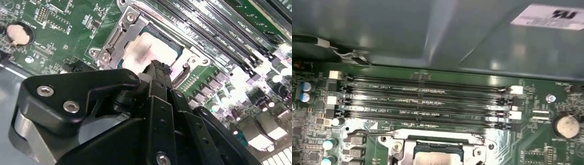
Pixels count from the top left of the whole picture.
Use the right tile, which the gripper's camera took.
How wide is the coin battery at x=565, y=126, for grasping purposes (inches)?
0.9

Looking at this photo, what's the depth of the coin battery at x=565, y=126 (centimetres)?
18.5

